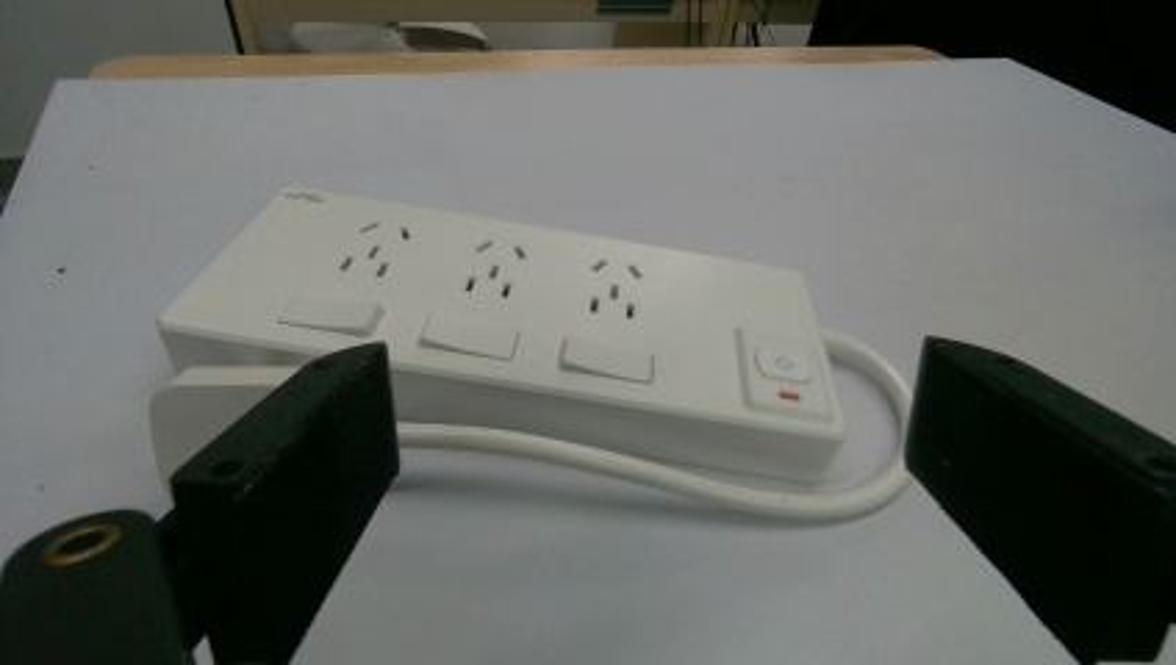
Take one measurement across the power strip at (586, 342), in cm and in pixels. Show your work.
Physical span ≈ 20.9 cm
Edges: (197, 278), (829, 382)
Span in pixels = √((829 − 197)² + (382 − 278)²) = 640 px
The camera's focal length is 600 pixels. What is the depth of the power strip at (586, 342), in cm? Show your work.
Distance from the camera = focal length × physical span / span in pixels = 600 × 20.9 / 640 = 19.6 cm
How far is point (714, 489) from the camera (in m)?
0.177
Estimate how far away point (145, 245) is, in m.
0.242
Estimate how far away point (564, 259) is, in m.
0.230
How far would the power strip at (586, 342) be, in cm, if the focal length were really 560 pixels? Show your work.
Distance from the camera = focal length × physical span / span in pixels = 560 × 20.9 / 640 = 18.3 cm
